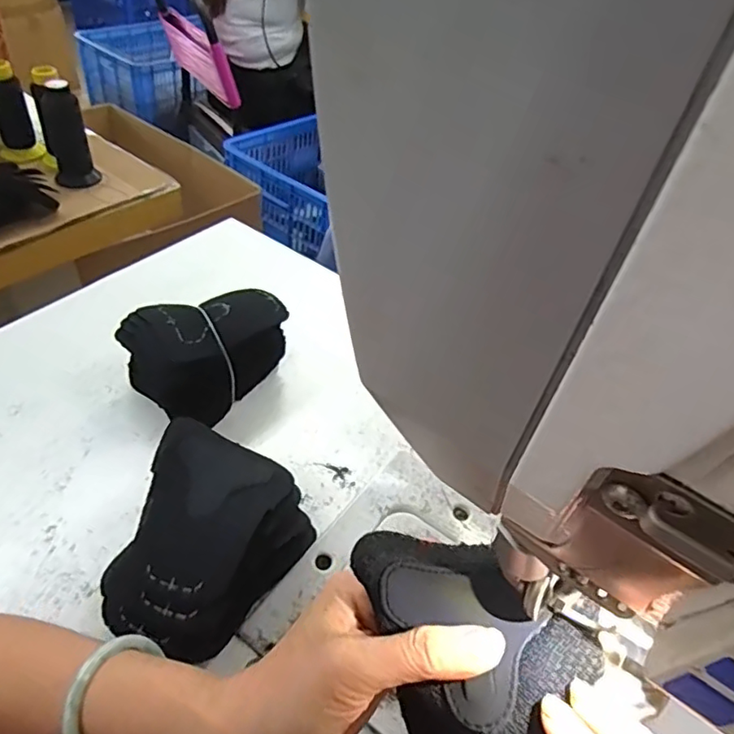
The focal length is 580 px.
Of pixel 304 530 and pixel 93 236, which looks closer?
pixel 304 530

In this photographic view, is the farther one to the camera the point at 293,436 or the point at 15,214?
the point at 15,214

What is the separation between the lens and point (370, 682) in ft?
0.700

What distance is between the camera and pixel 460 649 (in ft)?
0.721

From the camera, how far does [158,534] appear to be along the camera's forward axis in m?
0.381

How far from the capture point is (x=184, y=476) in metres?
0.402

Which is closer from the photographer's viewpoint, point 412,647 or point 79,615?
point 412,647

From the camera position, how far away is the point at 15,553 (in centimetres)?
40.2

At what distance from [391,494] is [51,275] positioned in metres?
0.560

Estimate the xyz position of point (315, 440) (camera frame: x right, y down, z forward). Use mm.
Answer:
(-49, 68, 526)

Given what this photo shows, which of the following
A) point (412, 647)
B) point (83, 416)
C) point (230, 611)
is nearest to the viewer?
point (412, 647)

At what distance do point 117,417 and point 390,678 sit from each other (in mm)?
384

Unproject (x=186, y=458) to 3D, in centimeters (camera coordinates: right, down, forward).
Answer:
(-13.3, 6.8, 41.0)

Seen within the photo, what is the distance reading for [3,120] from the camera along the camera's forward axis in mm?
756

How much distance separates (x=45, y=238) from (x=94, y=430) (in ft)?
1.047

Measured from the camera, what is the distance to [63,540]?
0.417 metres

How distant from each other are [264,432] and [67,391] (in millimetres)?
191

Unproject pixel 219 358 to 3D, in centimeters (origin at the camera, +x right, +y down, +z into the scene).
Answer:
(-13.0, -0.7, 49.4)

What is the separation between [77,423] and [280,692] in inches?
14.29

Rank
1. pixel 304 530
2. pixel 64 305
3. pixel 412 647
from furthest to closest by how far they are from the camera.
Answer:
pixel 64 305 → pixel 304 530 → pixel 412 647

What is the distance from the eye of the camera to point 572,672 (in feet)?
0.727

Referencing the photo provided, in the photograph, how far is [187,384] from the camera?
0.481 meters

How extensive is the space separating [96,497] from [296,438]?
0.177 metres
